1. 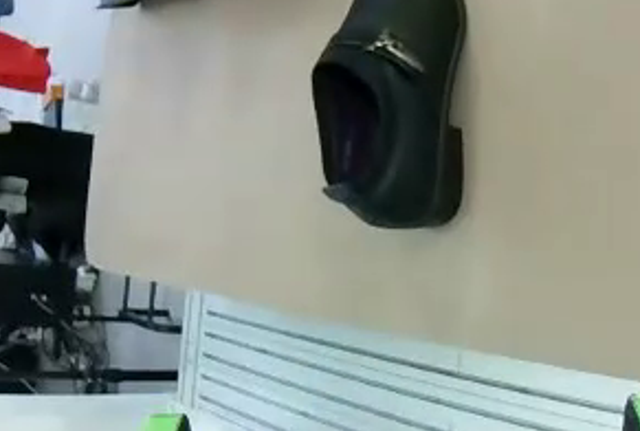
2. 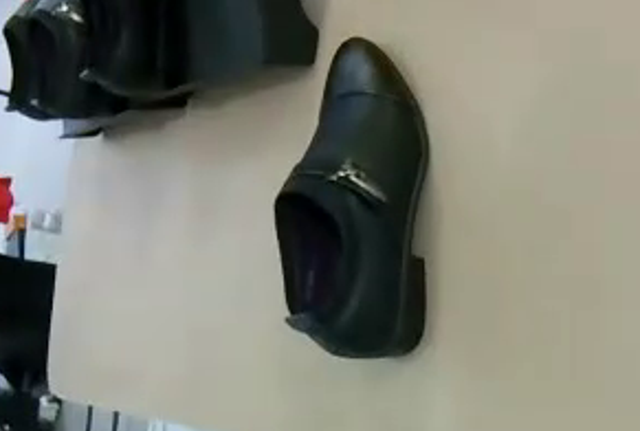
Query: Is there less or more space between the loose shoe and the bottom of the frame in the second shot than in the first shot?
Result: Less.
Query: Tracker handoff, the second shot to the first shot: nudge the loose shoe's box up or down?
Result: Up.
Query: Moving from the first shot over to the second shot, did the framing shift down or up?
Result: Up.
